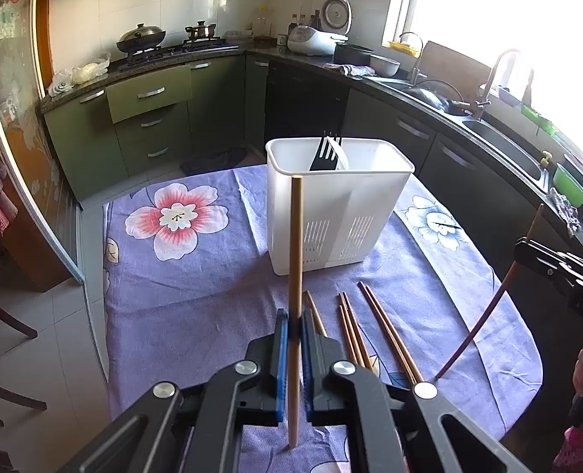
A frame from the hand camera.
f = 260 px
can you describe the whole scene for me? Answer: it's a kitchen with a table covered in a purple-blue floral cloth, where a white container holds some utensils and several thin wooden sticks lie in front of it. black grippers reach in from the bottom and the right, each with a wooden stick. behind the table are dark green cabinets, a stove with pots and a counter with a sink.
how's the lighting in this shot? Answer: it's well lit, with very bright daylight coming from the window at the top right.
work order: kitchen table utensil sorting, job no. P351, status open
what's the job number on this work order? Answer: the job number is P351.
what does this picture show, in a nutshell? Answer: robot grippers holding wooden sticks over a kitchen table that has a white utensil container and more sticks on it.
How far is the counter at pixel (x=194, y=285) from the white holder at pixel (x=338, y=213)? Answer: 19.1 cm
